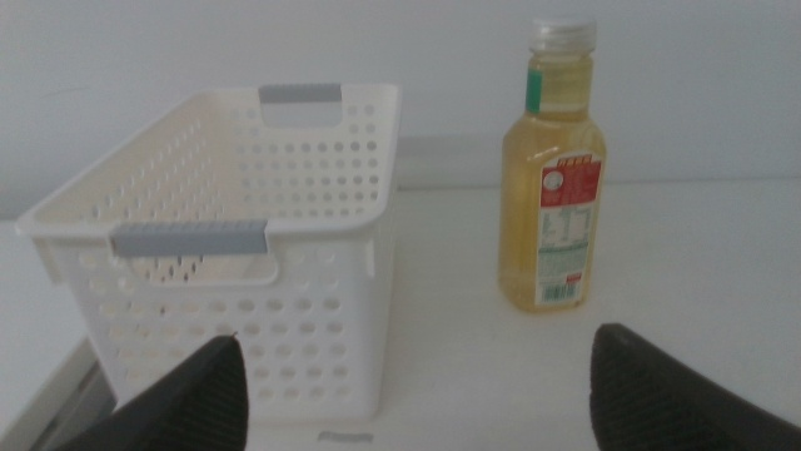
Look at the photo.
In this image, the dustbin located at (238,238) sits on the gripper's left.
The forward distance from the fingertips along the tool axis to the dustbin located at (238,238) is 13.3 cm.
